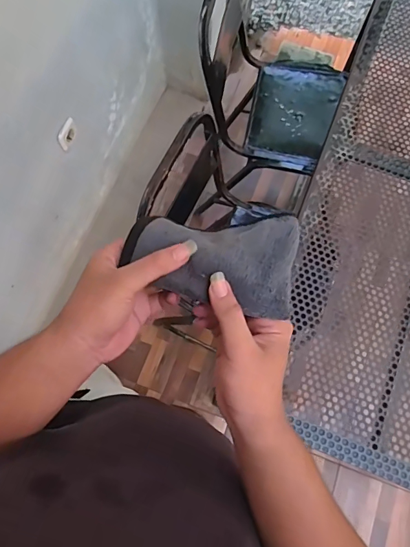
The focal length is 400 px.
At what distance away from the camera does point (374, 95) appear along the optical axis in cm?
91.3

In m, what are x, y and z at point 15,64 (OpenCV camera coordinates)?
(-0.413, -0.456, 0.880)

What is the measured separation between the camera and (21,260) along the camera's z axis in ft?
3.82

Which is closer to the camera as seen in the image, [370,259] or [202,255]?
[202,255]

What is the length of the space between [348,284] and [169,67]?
44.28 inches

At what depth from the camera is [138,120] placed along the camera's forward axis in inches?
64.29

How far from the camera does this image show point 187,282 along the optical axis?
343 mm

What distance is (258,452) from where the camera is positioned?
0.33 metres

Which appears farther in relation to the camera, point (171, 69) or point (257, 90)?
point (171, 69)

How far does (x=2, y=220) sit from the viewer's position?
102.8 centimetres

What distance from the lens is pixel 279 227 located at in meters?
0.37

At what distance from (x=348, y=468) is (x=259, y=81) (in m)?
1.28

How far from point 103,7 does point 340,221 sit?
1.07m

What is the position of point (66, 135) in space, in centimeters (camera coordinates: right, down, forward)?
(-39.6, -39.4, 115.2)

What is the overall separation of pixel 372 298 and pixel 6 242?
126.3 centimetres

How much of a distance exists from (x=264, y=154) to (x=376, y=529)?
47.82 inches

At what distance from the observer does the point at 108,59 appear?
1.22 m

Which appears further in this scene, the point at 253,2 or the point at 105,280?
the point at 253,2

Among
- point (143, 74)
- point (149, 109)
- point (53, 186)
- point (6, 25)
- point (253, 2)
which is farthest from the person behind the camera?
point (253, 2)

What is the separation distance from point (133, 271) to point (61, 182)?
0.98 m

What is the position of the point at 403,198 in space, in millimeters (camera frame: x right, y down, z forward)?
(801, -301, 1625)

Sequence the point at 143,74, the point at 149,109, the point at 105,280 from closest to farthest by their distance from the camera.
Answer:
the point at 105,280 < the point at 143,74 < the point at 149,109

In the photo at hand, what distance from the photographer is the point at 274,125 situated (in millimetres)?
1201
